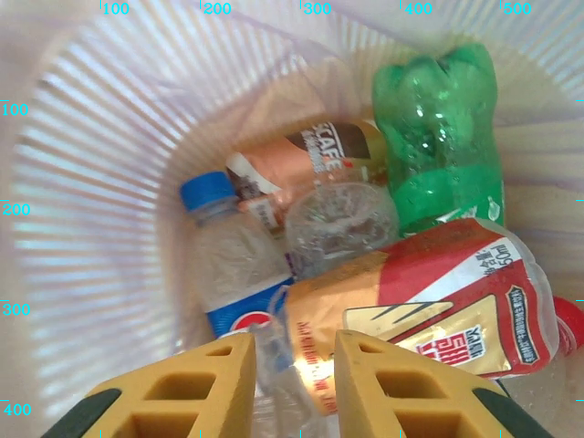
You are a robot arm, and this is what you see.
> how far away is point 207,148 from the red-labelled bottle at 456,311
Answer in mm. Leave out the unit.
164
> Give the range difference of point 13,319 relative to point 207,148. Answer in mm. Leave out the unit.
-99
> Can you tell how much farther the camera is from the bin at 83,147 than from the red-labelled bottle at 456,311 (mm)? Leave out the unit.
31
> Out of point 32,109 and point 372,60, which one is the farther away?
point 372,60
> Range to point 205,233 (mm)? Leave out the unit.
195
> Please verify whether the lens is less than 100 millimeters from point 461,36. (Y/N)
N
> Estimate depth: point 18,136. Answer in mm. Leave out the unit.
126
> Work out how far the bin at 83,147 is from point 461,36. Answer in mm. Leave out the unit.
200
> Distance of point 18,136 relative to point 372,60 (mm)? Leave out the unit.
180
